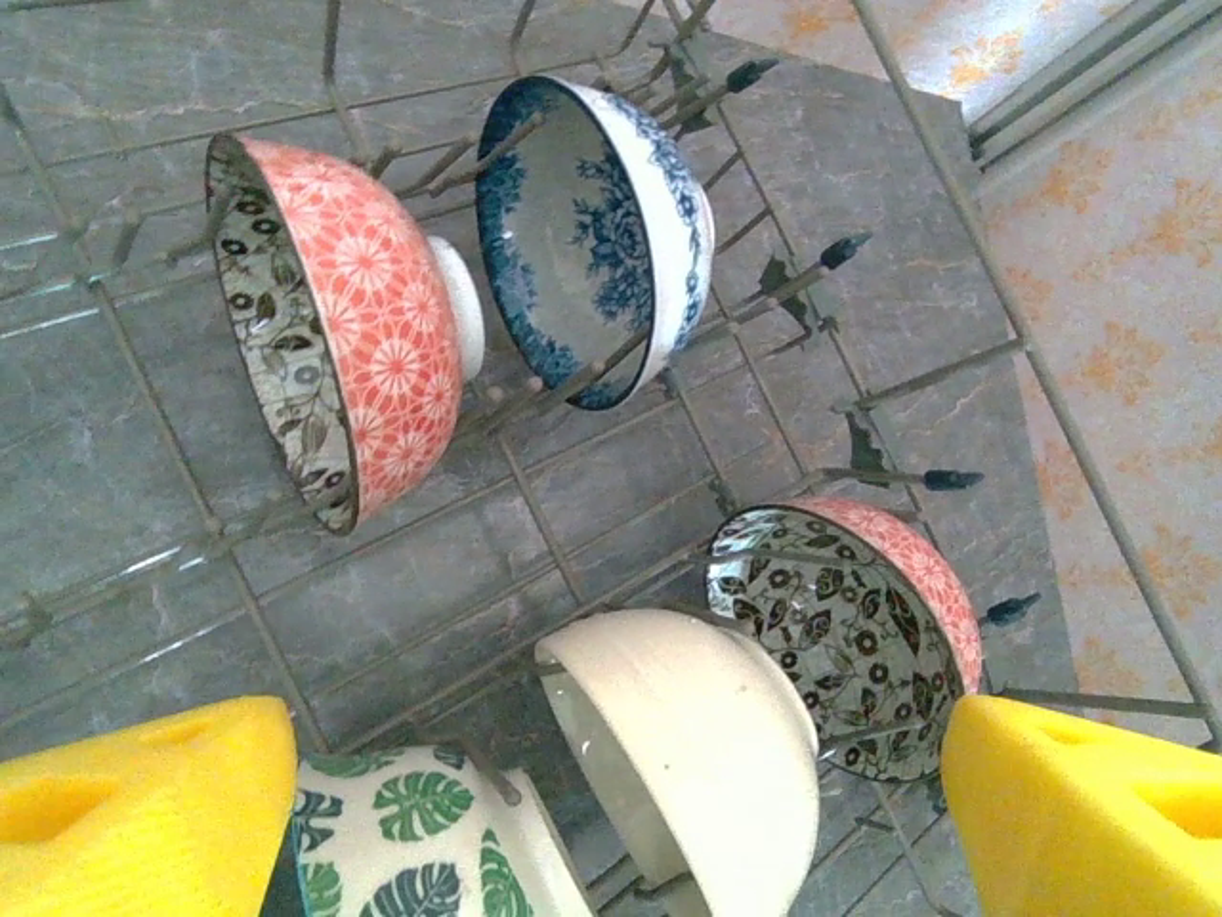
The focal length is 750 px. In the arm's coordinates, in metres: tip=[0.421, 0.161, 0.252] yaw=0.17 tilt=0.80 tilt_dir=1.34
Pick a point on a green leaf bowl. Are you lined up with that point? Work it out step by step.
Green leaf bowl: pixel (430, 831)
Where the gripper would land, going straight down: (405, 679)
Error right in the picture ≈ -0.004 m
Error up in the picture ≈ -0.035 m
Picture right, in the arm's axes = (cos(yaw), sin(yaw)) = (cos(0.17), sin(0.17)) = (0.986, 0.169)
Picture up, in the arm's axes = (-sin(yaw), cos(yaw)) = (-0.169, 0.986)
Move = error right × picture right + error up × picture up = -0.004 × (0.986, 0.169) + (-0.035) × (-0.169, 0.986) = (0.002, -0.035) m
Goal = tip + move = (0.421, 0.161) + (0.002, -0.035) = (0.423, 0.126) m
Distance to move = √(0.002² + (-0.035)²) = 0.035 m
Lined up (within 0.02 m)? 0.035 ≥ 0.02, so no
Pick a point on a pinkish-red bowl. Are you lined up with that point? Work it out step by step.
Pinkish-red bowl: pixel (365, 325)
Where the gripper would land, going straight down: (405, 679)
Error right in the picture ≈ -0.033 m
Error up in the picture ≈ 0.086 m
Picture right, in the arm's axes = (cos(yaw), sin(yaw)) = (cos(0.17), sin(0.17)) = (0.986, 0.169)
Picture up, in the arm's axes = (-sin(yaw), cos(yaw)) = (-0.169, 0.986)
Move = error right × picture right + error up × picture up = -0.033 × (0.986, 0.169) + 0.086 × (-0.169, 0.986) = (-0.047, 0.079) m
Goal = tip + move = (0.421, 0.161) + (-0.047, 0.079) = (0.374, 0.240) m
Distance to move = √((-0.047)² + 0.079²) = 0.092 m
Lined up (within 0.02 m)? 0.092 ≥ 0.02, so no
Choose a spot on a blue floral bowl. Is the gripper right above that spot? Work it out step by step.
Blue floral bowl: pixel (594, 237)
Where the gripper would land, going straight down: (405, 679)
Error right in the picture ≈ 0.057 m
Error up in the picture ≈ 0.179 m
Picture right, in the arm's axes = (cos(yaw), sin(yaw)) = (cos(0.17), sin(0.17)) = (0.986, 0.169)
Picture up, in the arm's axes = (-sin(yaw), cos(yaw)) = (-0.169, 0.986)
Move = error right × picture right + error up × picture up = 0.057 × (0.986, 0.169) + 0.179 × (-0.169, 0.986) = (0.026, 0.186) m
Goal = tip + move = (0.421, 0.161) + (0.026, 0.186) = (0.447, 0.347) m
Distance to move = √(0.026² + 0.186²) = 0.188 m
Lined up (within 0.02 m)? 0.188 ≥ 0.02, so no
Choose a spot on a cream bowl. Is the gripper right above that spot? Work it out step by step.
Cream bowl: pixel (697, 767)
Where the gripper would land, going straight down: (405, 679)
Error right in the picture ≈ 0.063 m
Error up in the picture ≈ -0.019 m
Picture right, in the arm's axes = (cos(yaw), sin(yaw)) = (cos(0.17), sin(0.17)) = (0.986, 0.169)
Picture up, in the arm's axes = (-sin(yaw), cos(yaw)) = (-0.169, 0.986)
Move = error right × picture right + error up × picture up = 0.063 × (0.986, 0.169) + (-0.019) × (-0.169, 0.986) = (0.065, -0.008) m
Goal = tip + move = (0.421, 0.161) + (0.065, -0.008) = (0.486, 0.153) m
Distance to move = √(0.065² + (-0.008)²) = 0.065 m
Lined up (within 0.02 m)? 0.065 ≥ 0.02, so no
